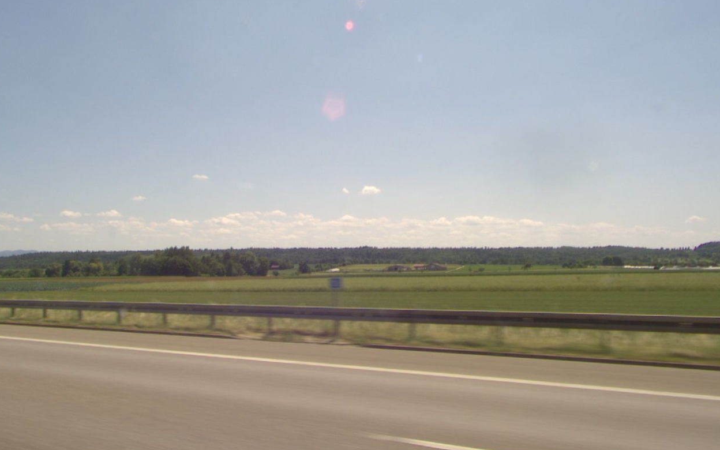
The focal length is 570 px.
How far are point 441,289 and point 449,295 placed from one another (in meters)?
9.93

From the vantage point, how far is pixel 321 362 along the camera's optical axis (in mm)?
10445

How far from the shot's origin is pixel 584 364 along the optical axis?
10.8 metres

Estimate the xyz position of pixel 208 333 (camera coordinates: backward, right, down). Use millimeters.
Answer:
(-14937, -4142, 2813)

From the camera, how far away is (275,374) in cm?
909

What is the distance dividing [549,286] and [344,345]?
56326 mm

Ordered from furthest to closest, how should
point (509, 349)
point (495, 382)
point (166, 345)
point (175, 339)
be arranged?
point (175, 339) → point (166, 345) → point (509, 349) → point (495, 382)

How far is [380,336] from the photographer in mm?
13217

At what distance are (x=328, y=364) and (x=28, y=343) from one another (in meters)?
8.07

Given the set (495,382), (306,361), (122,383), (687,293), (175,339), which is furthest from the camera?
(687,293)

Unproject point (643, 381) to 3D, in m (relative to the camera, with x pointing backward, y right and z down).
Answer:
(-9.05, 4.31, 2.31)

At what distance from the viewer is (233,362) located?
10.4 m

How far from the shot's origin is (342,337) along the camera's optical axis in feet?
45.6

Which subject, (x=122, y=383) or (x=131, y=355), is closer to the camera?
(x=122, y=383)

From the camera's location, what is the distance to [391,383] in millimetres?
8324

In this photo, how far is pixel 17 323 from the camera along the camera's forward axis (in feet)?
60.9

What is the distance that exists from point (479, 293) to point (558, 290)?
9.45 metres

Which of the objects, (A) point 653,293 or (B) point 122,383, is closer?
(B) point 122,383

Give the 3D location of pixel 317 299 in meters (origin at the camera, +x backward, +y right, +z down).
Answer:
(-54.82, -4.19, 6.99)

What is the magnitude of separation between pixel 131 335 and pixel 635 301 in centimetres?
4295

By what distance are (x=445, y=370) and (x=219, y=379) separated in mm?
3855

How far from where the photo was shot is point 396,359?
1105 cm
